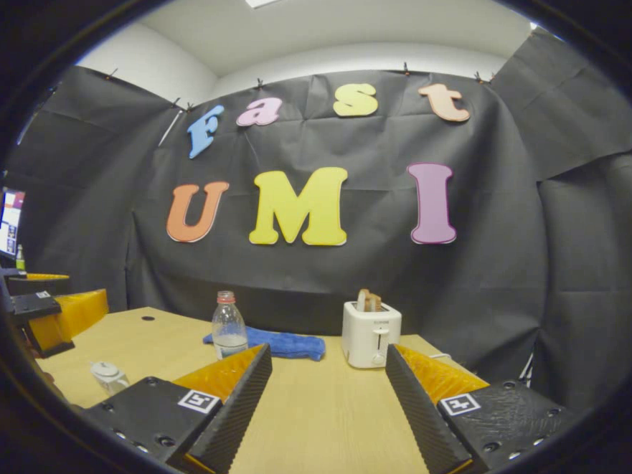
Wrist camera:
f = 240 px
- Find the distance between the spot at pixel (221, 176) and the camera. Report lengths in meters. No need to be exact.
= 0.90
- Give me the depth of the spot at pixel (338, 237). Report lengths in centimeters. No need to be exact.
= 71
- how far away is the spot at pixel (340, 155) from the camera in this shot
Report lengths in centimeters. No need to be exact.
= 79
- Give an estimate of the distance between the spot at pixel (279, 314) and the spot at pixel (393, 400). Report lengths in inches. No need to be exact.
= 19
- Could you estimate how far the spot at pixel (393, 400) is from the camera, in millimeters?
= 295
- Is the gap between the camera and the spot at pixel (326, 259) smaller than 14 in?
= Nope
